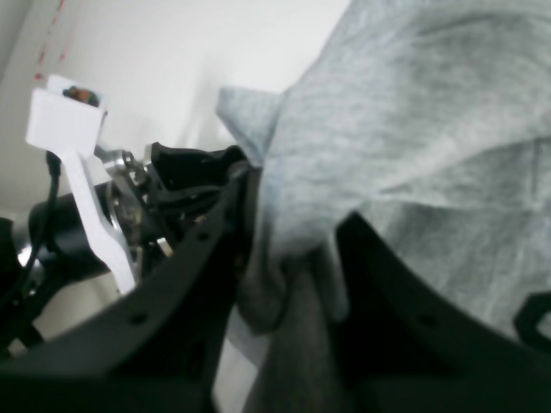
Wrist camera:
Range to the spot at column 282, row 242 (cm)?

9.2cm.

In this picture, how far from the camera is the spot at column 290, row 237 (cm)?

9.2cm.

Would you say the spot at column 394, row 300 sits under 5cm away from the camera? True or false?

False.

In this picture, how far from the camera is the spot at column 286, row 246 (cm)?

9.2cm.

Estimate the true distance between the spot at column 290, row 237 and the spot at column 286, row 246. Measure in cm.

0.3cm.

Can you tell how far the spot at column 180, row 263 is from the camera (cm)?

7.5cm.

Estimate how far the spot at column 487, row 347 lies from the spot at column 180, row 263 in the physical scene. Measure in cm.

6.3cm.

